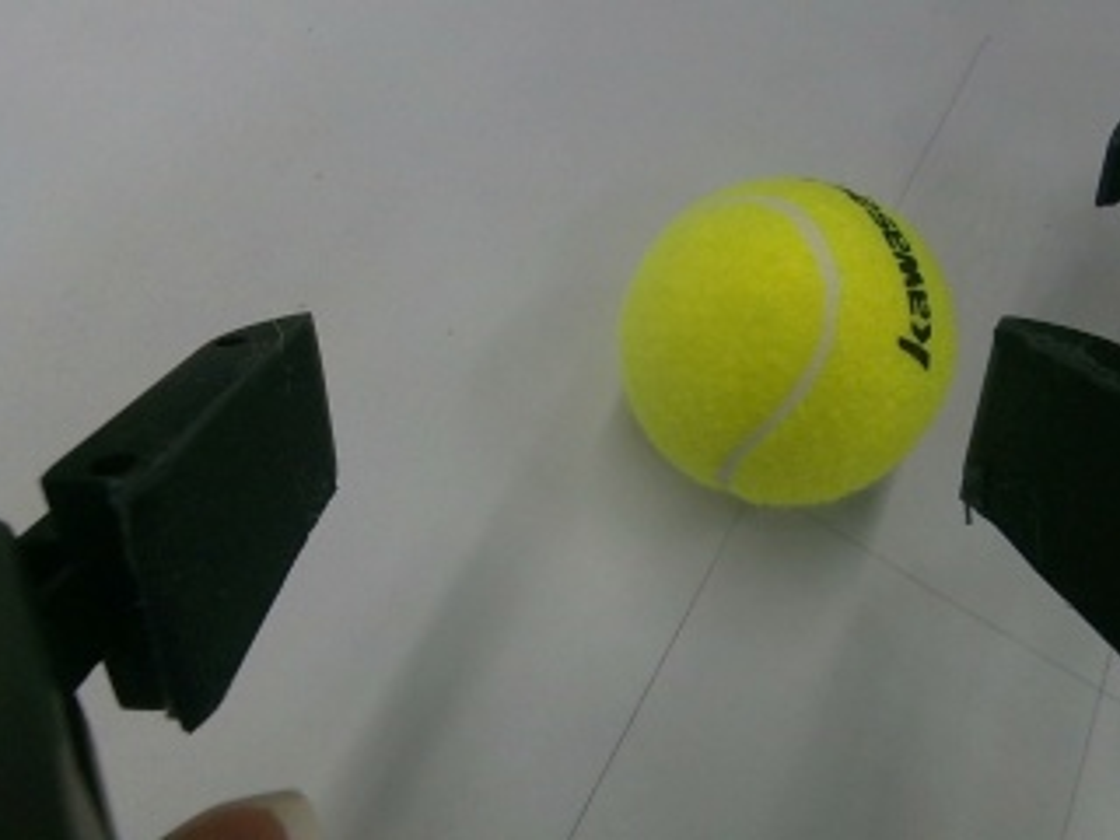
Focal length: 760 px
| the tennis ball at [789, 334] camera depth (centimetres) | 13.0 |
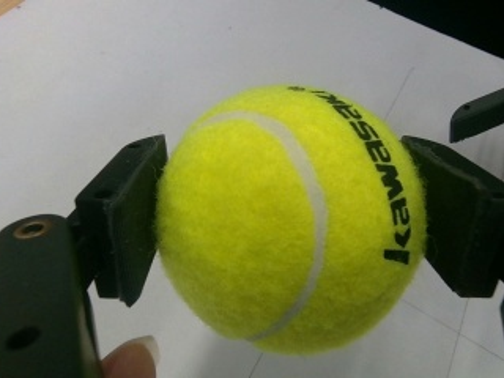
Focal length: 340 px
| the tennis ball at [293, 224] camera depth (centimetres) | 7.3 |
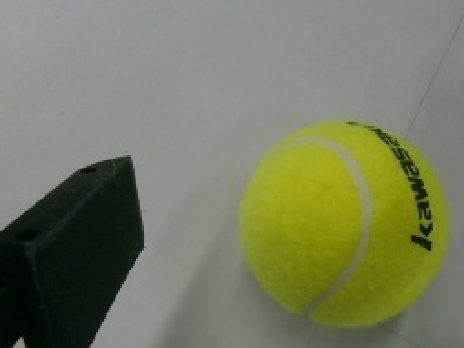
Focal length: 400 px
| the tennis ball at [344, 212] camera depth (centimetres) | 10.5 |
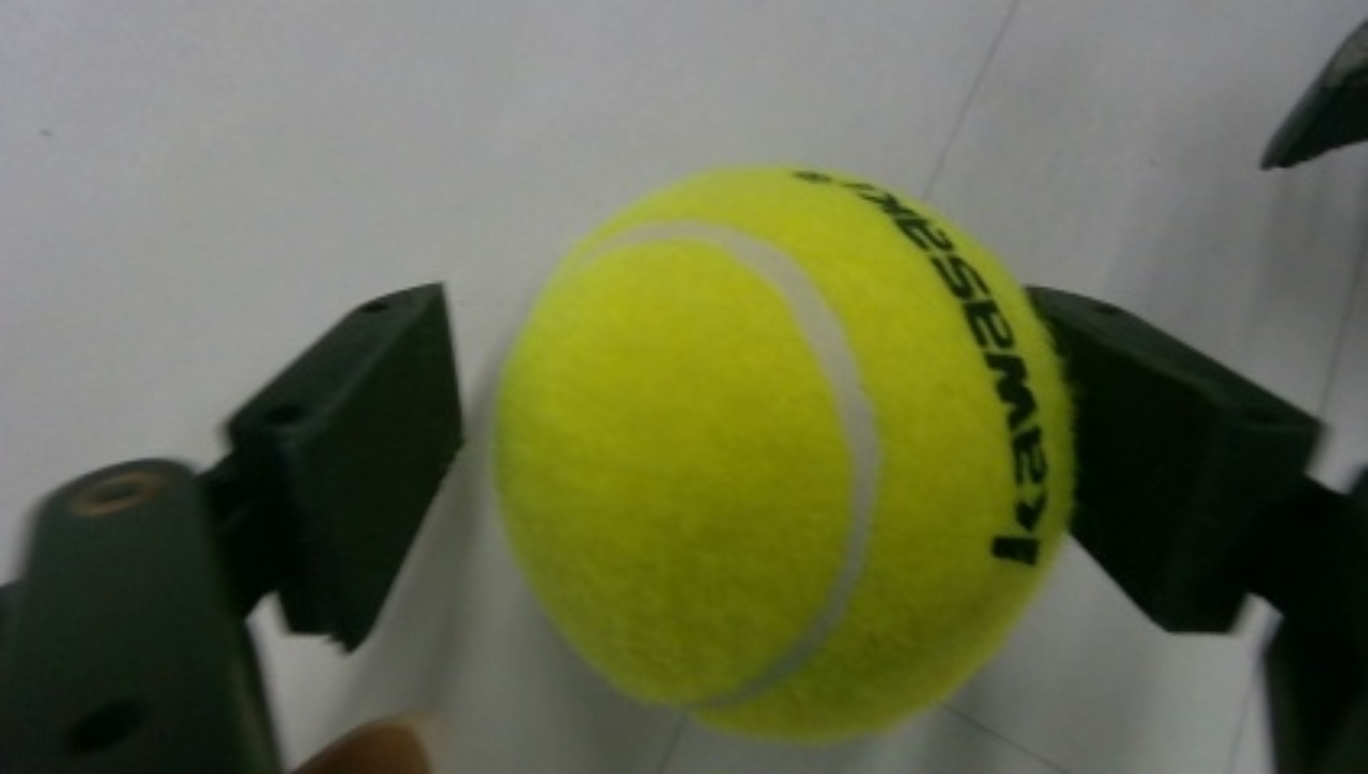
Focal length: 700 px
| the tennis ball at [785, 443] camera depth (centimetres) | 6.1 |
